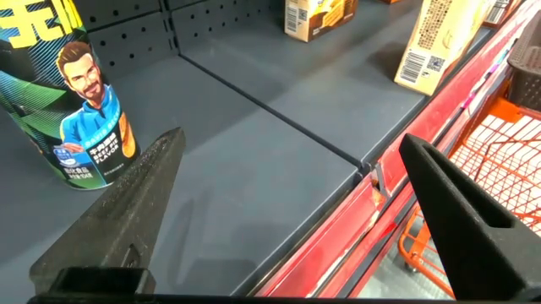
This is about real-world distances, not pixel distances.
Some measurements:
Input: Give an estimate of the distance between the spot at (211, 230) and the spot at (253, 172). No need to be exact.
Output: around 7 cm
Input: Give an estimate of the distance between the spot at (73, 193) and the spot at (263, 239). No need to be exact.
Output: around 16 cm
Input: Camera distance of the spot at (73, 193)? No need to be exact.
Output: around 23 cm
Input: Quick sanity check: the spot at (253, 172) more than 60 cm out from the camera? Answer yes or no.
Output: no
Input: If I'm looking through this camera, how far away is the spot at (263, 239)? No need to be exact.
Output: around 21 cm
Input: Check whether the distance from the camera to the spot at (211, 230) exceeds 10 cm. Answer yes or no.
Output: yes
